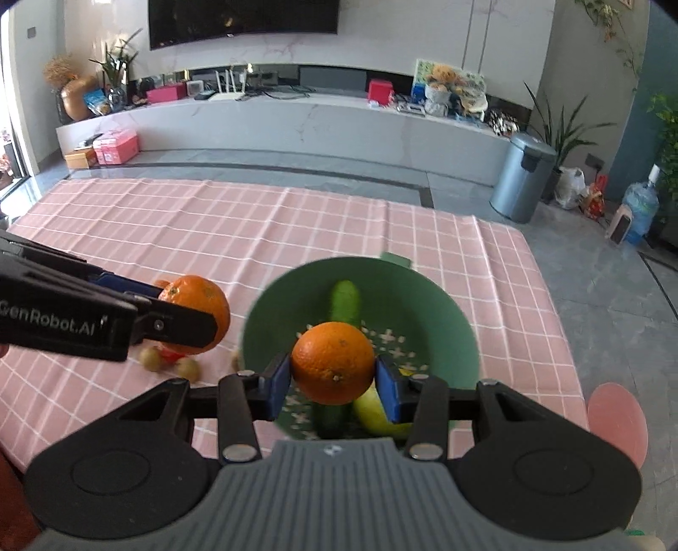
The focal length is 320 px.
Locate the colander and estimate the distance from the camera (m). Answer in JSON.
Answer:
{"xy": [424, 304], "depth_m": 0.296}

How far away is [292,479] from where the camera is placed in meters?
0.05

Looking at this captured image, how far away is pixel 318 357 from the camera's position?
0.13 metres

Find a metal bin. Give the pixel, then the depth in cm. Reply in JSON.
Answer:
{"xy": [523, 182], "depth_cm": 117.4}

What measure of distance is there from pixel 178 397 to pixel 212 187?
0.55 m

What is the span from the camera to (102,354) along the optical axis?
3.04 inches

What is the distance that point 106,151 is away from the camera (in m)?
1.48

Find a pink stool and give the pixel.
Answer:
(617, 418)

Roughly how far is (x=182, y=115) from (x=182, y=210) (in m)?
1.46

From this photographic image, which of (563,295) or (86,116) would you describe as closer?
(563,295)

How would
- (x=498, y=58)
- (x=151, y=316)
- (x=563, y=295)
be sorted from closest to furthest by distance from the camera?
(x=151, y=316) → (x=563, y=295) → (x=498, y=58)

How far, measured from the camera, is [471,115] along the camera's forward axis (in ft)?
4.64

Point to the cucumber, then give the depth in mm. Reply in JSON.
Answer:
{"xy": [345, 300], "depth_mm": 289}

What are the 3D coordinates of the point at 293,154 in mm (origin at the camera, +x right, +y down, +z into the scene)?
(-223, -706, 1595)

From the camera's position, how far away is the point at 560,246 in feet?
4.00

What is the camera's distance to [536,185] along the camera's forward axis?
3.812 ft

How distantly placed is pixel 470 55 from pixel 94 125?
7.964ft

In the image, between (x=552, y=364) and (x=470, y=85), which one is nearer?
(x=552, y=364)

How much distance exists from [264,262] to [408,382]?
1.088 feet

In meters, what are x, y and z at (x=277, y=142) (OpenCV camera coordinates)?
(-0.310, -0.779, 1.579)

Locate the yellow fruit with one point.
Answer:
(377,413)

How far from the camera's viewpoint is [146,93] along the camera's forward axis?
59.90 inches
